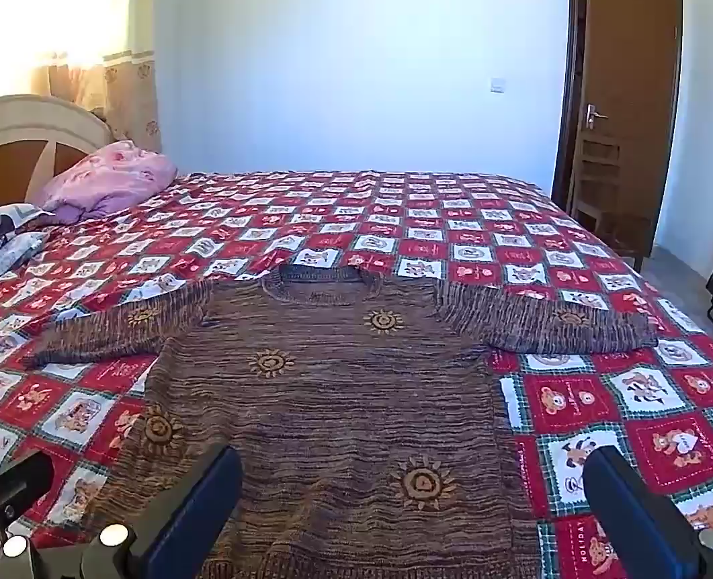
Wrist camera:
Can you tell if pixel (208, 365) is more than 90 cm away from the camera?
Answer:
no
